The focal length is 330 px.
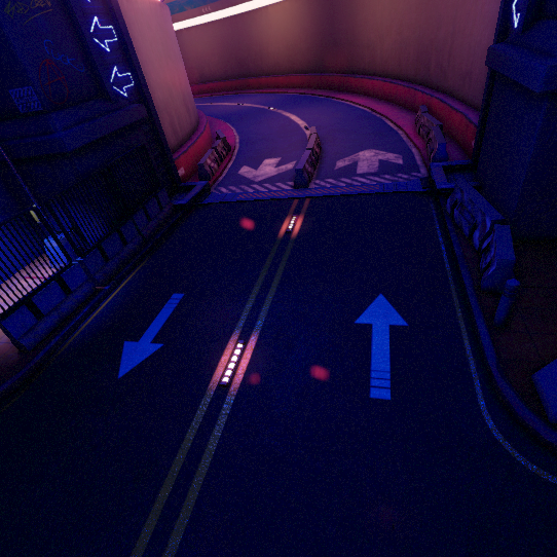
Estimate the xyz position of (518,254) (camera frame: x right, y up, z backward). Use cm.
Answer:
(592, 58, -814)

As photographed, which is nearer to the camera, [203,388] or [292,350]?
[203,388]

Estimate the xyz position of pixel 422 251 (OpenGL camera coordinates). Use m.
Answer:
(4.03, 0.74, -9.22)

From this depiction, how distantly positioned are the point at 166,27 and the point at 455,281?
800 inches

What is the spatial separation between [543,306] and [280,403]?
568 centimetres

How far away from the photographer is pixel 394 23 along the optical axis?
2246 centimetres

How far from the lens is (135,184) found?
12.0 metres

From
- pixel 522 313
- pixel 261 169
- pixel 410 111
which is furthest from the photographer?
pixel 410 111

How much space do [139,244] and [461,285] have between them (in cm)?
1024

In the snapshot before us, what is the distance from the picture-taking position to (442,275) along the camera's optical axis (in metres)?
8.26

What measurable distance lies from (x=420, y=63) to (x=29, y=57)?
20.1 meters

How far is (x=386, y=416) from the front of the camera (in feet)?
18.3

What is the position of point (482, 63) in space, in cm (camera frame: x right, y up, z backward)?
(827, 870, -1361)

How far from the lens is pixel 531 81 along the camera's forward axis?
677cm

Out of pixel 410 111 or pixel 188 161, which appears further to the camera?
pixel 410 111

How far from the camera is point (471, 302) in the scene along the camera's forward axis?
7114 mm

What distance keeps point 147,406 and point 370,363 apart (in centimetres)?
456

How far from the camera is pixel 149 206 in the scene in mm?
12570

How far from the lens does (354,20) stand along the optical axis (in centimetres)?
2710

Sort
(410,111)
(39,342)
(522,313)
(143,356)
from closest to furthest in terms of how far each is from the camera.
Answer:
(522,313), (143,356), (39,342), (410,111)

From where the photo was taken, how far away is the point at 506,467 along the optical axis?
15.4ft

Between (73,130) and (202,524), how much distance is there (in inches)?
432
